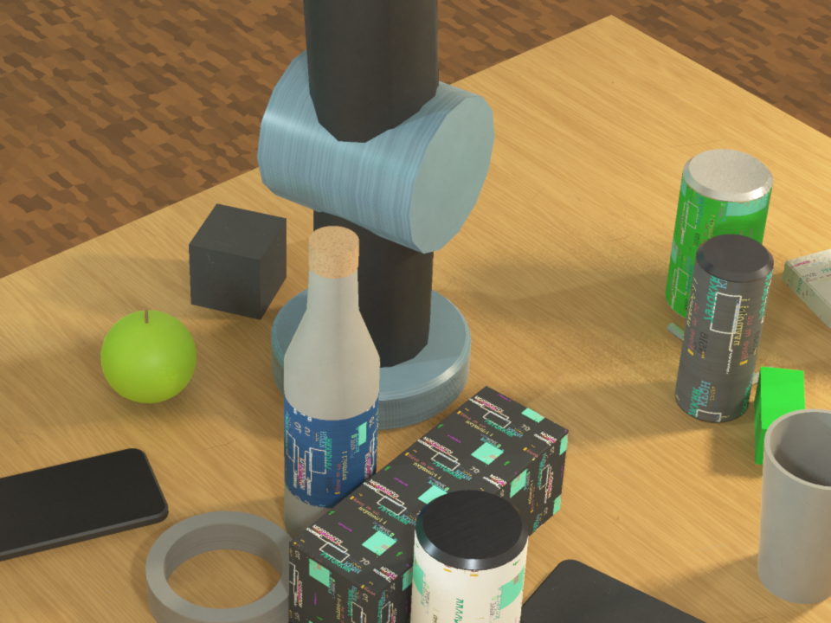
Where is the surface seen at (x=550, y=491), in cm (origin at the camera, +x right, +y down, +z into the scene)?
(9.0, 11.9, 133.8)

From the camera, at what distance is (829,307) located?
1.525 metres

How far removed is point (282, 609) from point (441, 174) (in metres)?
0.298

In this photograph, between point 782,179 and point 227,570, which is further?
point 782,179

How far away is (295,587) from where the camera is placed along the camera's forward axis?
1247 mm

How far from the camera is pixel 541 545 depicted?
4.385ft

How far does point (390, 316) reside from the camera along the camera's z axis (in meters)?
1.393

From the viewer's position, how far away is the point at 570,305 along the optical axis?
5.059 ft

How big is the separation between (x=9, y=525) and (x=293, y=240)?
376mm

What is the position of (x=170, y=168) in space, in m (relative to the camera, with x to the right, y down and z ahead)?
(-0.397, -0.232, 3.270)

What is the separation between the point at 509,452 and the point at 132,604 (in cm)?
25.9

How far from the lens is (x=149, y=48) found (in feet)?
11.690

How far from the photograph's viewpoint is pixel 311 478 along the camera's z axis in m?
1.287

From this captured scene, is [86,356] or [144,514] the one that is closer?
[144,514]

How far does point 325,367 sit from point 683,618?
279 mm

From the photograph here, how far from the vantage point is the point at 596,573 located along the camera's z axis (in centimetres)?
130.7

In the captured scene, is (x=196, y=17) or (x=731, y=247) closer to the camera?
(x=731, y=247)
